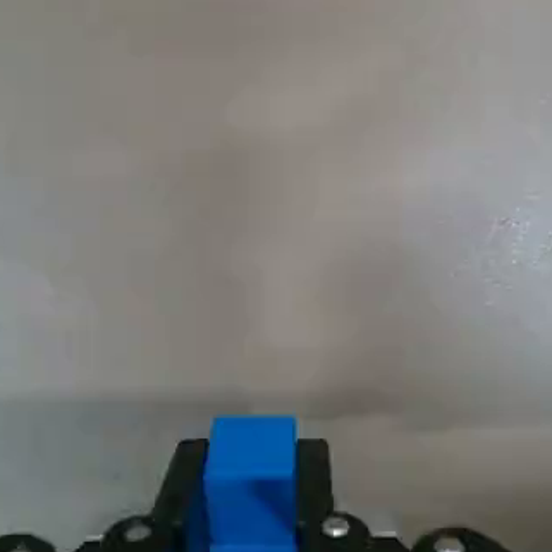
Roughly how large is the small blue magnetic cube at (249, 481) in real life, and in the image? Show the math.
Actual size ≈ 2.6 cm
Endpoints: (249, 543), (251, 416)
Size in pixels = sqrt((251 - 249)^2 + (543 - 416)^2) = 127 px
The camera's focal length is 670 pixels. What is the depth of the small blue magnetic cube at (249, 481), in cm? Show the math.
Depth = focal length * actual size / size in pixels = 670 * 2.6 / 127 = 13.7 cm
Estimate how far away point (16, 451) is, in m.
0.207
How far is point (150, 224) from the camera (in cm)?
17.7
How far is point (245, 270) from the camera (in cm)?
18.1
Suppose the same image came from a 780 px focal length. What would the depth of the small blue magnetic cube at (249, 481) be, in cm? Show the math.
Depth = focal length * actual size / size in pixels = 780 * 2.6 / 127 = 16.0 cm
